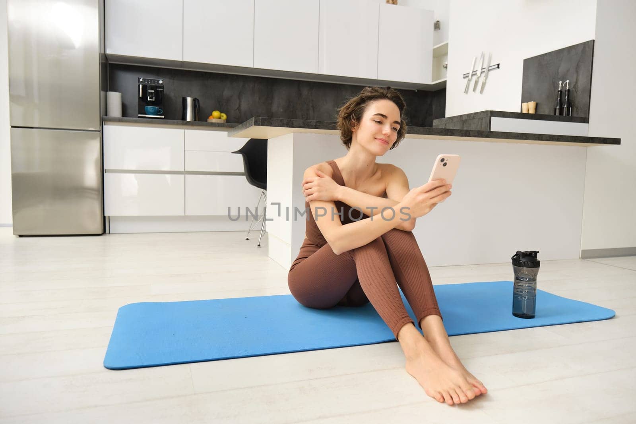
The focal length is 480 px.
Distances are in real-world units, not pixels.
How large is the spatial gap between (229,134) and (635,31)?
3.00 meters

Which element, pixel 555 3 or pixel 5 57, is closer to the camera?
pixel 555 3

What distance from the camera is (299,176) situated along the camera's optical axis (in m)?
2.68

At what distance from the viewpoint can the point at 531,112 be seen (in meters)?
3.73

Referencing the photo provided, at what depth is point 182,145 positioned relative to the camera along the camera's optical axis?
4.33 m

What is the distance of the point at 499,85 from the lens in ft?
13.8

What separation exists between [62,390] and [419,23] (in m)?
4.97

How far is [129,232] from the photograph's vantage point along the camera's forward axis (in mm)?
4355

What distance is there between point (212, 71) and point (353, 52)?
4.87 feet

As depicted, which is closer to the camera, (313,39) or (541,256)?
(541,256)

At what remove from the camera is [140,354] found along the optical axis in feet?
4.76

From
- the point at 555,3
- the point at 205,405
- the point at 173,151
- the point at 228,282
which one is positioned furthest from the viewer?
the point at 173,151

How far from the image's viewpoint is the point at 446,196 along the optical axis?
1489mm

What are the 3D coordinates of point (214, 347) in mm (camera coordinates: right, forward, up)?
(-330, 1518, -431)

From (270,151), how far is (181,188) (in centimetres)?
152

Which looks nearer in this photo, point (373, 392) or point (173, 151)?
point (373, 392)

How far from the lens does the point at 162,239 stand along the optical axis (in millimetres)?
4020

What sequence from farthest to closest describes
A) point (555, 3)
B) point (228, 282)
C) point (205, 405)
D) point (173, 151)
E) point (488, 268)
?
point (173, 151) > point (555, 3) > point (488, 268) > point (228, 282) > point (205, 405)

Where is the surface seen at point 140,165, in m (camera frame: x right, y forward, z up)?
(-1.57, 4.24, 0.41)

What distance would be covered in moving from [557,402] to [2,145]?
4977mm

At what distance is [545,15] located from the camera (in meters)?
3.71

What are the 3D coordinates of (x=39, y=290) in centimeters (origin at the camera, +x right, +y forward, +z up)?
(-129, 221, -36)

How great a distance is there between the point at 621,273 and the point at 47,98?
4325mm
